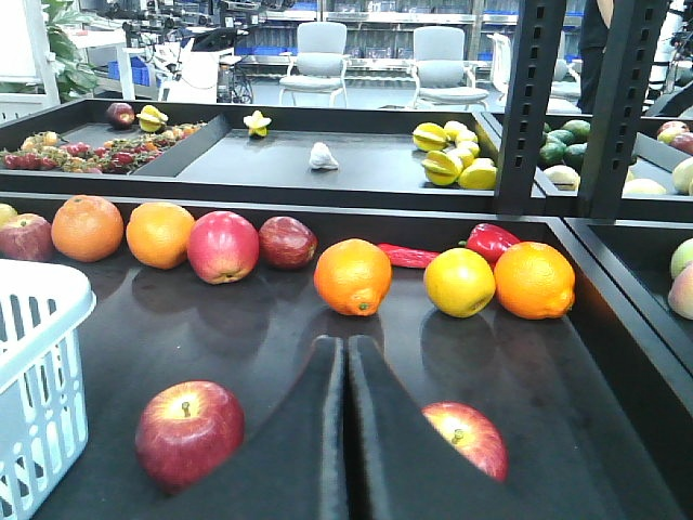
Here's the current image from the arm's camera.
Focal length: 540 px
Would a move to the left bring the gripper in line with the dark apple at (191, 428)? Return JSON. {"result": true}
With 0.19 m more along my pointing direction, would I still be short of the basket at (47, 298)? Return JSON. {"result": true}
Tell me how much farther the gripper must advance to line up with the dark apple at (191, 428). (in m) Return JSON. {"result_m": 0.208}
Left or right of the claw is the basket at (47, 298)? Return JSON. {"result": "left"}
